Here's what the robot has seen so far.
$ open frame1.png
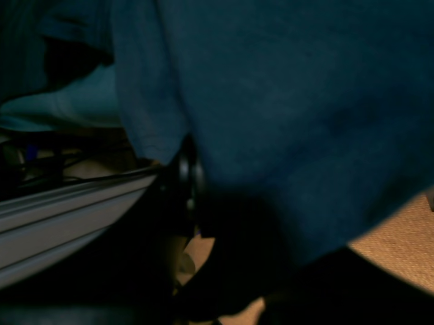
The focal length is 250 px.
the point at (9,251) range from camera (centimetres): 20.7
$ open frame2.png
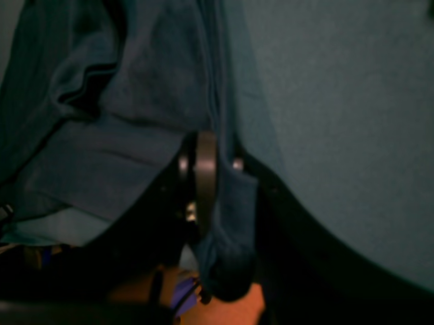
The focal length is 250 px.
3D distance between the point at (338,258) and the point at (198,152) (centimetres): 5.9
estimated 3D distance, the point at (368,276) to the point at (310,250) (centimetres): 1.2
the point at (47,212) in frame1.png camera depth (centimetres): 22.5
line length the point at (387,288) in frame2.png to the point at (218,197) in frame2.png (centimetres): 5.7
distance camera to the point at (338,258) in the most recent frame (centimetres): 5.5
